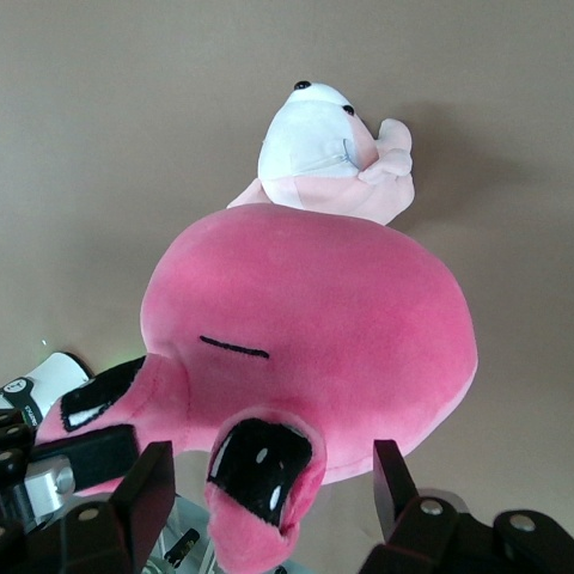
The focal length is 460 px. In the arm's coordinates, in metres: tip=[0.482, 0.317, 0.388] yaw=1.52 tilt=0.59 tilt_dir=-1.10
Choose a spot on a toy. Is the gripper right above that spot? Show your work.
Toy: pixel (312, 323)
Where the gripper would land: (331, 389)
Gap right in the picture ≈ -0.020 m
Gap up in the picture ≈ 0.018 m
Picture right, in the arm's axes = (cos(yaw), sin(yaw)) = (cos(1.52), sin(1.52)) = (0.051, 0.999)
Picture up, in the arm's axes = (-sin(yaw), cos(yaw)) = (-0.999, 0.051)
Move = gap right · picture right + gap up · picture up = -0.020 · (0.051, 0.999) + 0.018 · (-0.999, 0.051) = (-0.019, -0.019) m
Goal = tip + move = (0.482, 0.317) + (-0.019, -0.019) = (0.463, 0.298) m
Distance to move = √((-0.019)² + (-0.019)²) = 0.027 m
Lined up (within 0.02 m)? 0.027 ≥ 0.02, so no
